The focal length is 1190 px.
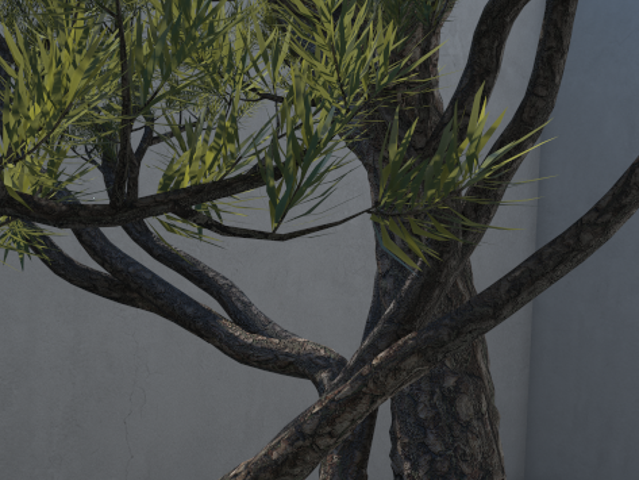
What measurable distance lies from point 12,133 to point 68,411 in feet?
13.4

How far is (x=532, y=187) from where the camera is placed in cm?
561

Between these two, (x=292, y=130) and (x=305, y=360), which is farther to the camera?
(x=305, y=360)

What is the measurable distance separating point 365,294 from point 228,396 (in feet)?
2.50

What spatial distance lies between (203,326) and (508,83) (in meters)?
4.07

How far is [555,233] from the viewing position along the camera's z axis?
5523mm

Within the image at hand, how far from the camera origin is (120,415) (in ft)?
14.4

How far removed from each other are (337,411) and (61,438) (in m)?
3.50

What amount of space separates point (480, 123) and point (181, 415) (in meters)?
4.32

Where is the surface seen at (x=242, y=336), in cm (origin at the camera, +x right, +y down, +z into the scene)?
(-10, 13, 163)

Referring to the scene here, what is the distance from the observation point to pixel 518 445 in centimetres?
559

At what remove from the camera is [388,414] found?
5.12m

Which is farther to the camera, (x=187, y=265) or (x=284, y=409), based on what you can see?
(x=284, y=409)

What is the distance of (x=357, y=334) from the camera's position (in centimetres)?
502

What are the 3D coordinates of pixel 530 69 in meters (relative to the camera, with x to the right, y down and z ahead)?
(0.99, -0.80, 5.58)

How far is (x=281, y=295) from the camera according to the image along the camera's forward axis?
15.7 ft

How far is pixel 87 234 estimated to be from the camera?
5.42 ft

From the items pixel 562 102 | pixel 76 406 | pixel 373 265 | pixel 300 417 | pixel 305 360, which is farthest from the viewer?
pixel 562 102

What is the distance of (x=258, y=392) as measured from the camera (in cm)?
474

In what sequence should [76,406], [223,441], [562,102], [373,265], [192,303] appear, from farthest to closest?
[562,102] > [373,265] > [223,441] > [76,406] > [192,303]

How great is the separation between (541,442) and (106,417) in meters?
2.18

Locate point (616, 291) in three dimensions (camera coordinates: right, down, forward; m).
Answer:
(1.32, 0.23, 5.21)

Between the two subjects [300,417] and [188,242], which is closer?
[300,417]
